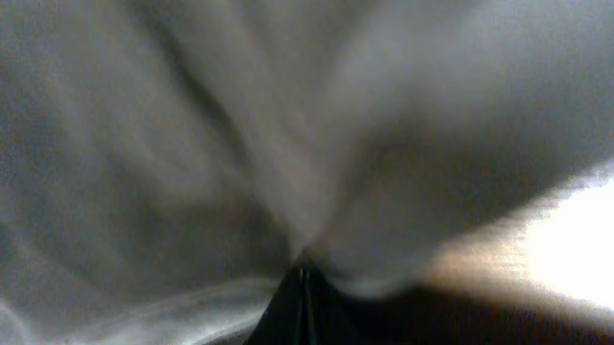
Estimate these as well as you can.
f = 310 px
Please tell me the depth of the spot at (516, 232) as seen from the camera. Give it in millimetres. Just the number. 71
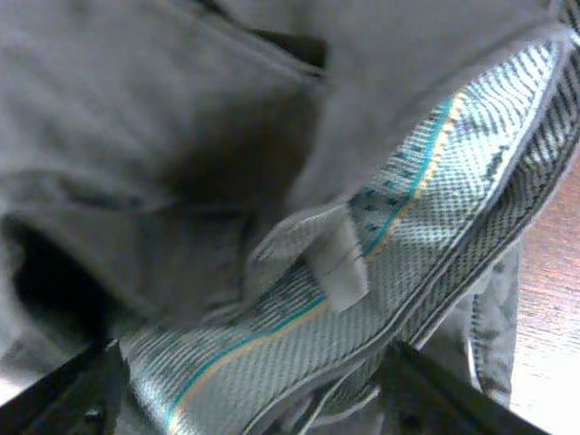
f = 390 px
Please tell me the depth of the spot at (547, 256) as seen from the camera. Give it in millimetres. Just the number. 170
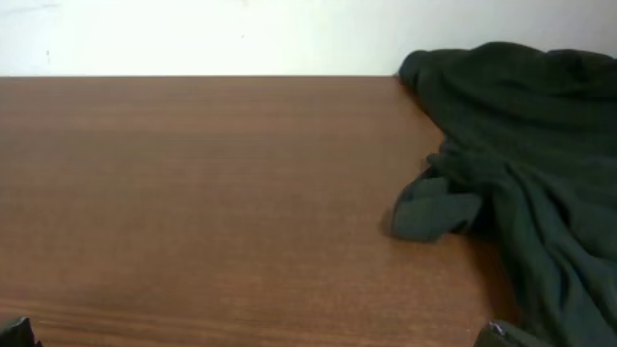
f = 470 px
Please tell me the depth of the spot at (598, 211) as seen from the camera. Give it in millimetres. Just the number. 350
